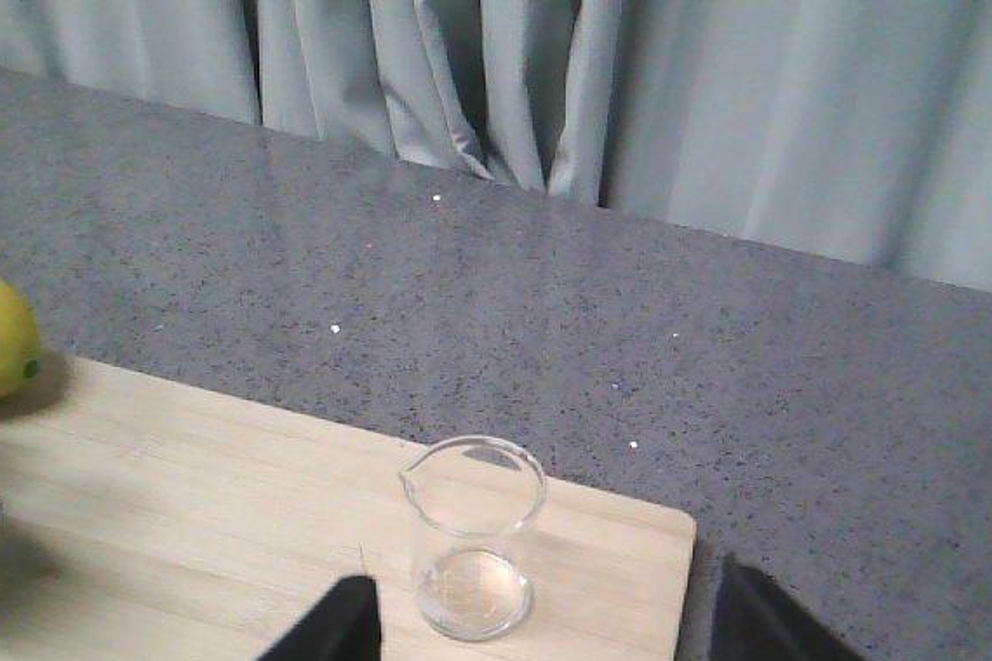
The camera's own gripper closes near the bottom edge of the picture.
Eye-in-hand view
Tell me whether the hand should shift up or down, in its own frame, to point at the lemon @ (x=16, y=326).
down
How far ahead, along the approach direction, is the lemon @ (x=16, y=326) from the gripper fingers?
0.256 m
